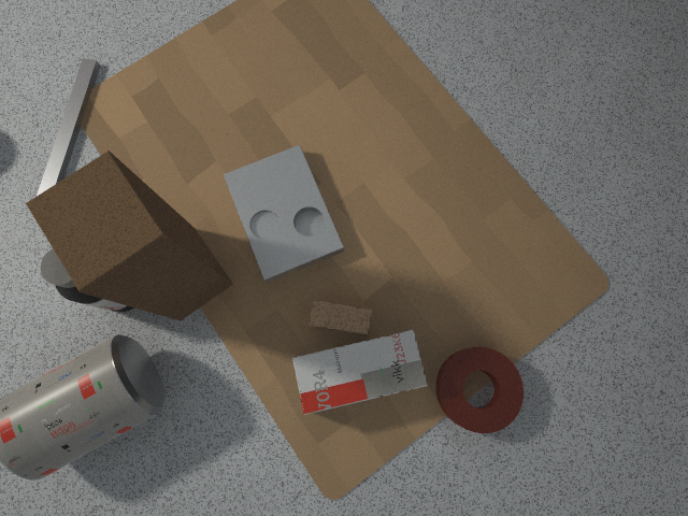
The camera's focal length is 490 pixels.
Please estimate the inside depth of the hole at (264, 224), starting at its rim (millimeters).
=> 4
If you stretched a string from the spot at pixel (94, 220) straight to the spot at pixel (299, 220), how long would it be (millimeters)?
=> 206
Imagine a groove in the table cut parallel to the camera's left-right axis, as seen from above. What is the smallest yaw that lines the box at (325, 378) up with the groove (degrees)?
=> 13
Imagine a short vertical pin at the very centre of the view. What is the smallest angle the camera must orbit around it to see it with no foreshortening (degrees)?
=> 77
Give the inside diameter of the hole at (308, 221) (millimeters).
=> 29
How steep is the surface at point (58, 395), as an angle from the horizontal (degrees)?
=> 13
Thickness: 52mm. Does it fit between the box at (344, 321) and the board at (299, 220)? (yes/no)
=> No
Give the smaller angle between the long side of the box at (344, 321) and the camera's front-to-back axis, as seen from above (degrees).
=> 77
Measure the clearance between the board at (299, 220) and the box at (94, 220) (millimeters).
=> 29
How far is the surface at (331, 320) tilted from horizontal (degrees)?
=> 0
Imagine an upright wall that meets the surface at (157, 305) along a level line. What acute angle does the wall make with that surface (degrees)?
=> 0
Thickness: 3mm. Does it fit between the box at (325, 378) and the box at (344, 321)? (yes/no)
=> Yes
